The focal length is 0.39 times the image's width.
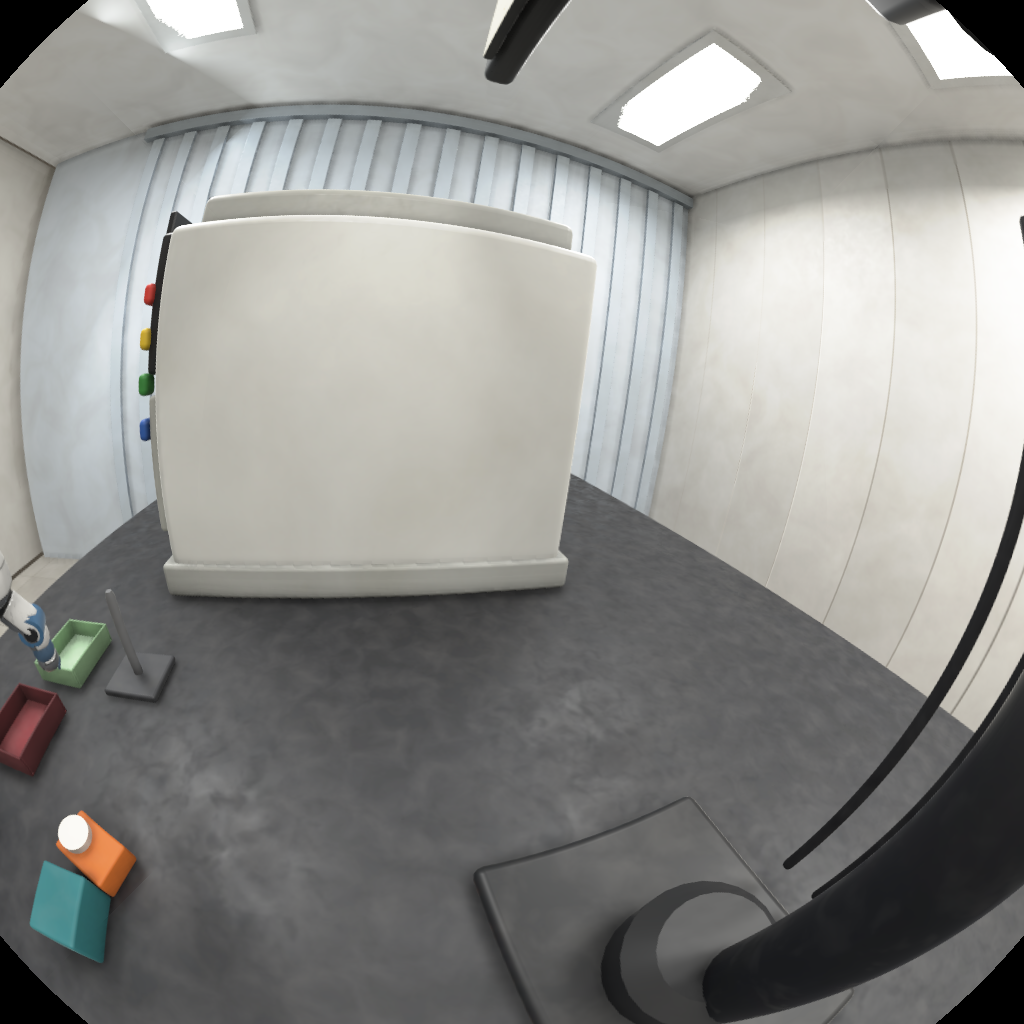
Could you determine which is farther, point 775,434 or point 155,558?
point 775,434

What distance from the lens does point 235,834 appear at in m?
0.239

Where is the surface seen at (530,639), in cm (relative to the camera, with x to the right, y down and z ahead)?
(3.2, 21.9, 66.5)

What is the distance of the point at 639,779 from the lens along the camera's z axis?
0.393 meters

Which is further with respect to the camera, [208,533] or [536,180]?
[536,180]

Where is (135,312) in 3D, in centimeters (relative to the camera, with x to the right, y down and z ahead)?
(-224.0, -118.7, 140.9)

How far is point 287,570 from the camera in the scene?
0.645 metres

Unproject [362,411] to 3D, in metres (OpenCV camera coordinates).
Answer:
(-0.246, -0.165, 0.613)

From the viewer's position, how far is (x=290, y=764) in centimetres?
34.7

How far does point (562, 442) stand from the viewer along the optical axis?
0.751m

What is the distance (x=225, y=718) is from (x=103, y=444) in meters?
2.612

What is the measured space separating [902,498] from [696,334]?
1.801 meters

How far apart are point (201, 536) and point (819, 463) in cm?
244.9

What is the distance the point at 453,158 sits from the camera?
1.720m

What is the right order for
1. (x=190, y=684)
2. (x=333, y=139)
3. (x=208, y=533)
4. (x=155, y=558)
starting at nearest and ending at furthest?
(x=190, y=684) < (x=208, y=533) < (x=155, y=558) < (x=333, y=139)

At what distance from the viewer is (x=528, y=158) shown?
72.43 inches

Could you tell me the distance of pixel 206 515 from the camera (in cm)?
56.8

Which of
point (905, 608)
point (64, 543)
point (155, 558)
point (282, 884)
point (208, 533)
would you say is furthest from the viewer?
point (64, 543)

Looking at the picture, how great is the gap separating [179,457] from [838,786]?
1148mm

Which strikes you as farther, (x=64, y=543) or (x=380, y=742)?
(x=64, y=543)

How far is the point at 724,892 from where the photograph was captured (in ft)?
0.583

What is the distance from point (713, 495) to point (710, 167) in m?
2.296

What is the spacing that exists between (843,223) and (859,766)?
8.050ft
